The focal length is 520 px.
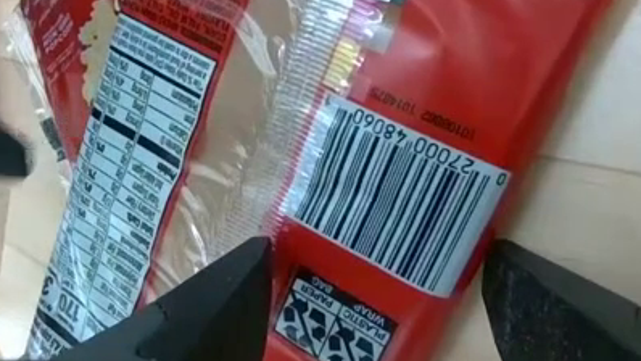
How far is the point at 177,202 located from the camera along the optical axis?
127 millimetres

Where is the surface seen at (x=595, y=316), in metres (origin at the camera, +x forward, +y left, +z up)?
(0.071, -0.038, -0.019)

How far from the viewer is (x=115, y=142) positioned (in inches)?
5.63

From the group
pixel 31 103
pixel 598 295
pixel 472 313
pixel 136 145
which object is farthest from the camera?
pixel 31 103

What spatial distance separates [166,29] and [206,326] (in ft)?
0.275

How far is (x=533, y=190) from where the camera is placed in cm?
9.2

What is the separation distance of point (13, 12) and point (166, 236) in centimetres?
12.6

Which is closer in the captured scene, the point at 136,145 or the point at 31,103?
the point at 136,145

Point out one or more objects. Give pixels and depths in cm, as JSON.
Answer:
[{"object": "red bag", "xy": [411, 153], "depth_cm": 9.3}]

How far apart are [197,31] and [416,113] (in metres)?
0.059

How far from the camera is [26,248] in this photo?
0.636 feet

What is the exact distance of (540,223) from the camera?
0.300 feet

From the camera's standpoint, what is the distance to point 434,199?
92mm

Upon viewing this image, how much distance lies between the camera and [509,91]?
0.282 ft

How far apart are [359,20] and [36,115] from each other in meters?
0.143

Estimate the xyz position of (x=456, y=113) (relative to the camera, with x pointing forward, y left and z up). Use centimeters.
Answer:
(9.0, -2.4, 1.2)

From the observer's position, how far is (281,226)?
108 millimetres

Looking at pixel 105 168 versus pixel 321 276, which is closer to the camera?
pixel 321 276
